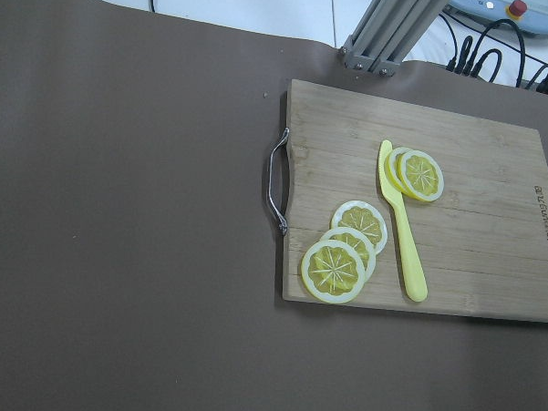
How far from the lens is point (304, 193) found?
41.2 centimetres

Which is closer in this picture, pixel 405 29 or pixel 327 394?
pixel 327 394

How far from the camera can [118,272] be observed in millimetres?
356

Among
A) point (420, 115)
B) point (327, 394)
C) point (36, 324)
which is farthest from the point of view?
point (420, 115)

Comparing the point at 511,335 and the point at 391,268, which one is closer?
the point at 391,268

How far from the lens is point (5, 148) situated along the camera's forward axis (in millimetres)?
368

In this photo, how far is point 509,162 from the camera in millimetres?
504

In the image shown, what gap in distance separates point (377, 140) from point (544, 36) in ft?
1.904

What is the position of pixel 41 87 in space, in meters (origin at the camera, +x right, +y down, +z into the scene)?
(-0.221, -0.113, 0.398)

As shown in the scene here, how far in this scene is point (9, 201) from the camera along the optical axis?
1.158 ft

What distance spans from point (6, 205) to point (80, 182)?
0.060 m

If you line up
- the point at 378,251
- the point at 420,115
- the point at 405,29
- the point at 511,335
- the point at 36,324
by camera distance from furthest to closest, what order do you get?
the point at 420,115 > the point at 405,29 > the point at 511,335 > the point at 378,251 > the point at 36,324

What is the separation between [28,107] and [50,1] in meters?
0.132

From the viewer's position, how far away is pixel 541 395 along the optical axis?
418mm

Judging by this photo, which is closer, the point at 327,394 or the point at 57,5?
the point at 327,394

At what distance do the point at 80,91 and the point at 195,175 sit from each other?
0.454ft

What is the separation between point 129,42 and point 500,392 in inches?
20.14

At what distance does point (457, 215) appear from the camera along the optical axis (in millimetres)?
453

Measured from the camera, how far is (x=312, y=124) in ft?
1.466

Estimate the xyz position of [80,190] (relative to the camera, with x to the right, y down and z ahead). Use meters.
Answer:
(-0.171, -0.013, 0.372)

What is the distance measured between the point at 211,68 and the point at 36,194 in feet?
0.712

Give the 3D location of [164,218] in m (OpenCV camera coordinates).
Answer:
(-0.099, 0.012, 0.383)

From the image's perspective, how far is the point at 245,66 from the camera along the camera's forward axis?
18.56 inches
